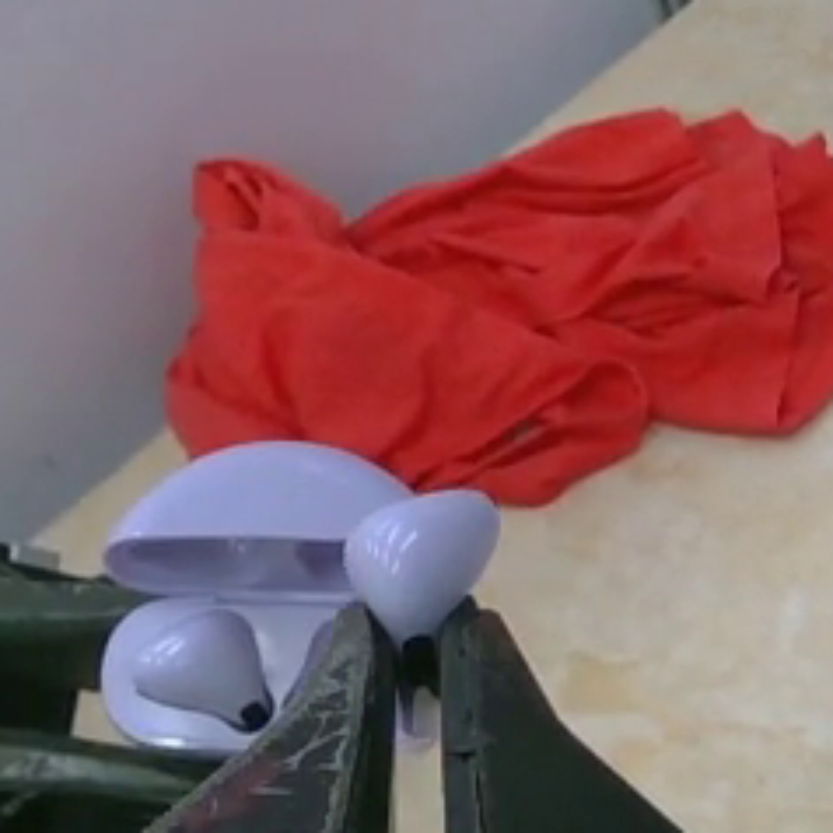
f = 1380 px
Question: What does the lavender earbud seen at x=204, y=659 measure across?
Answer: Approximately 0.016 meters.

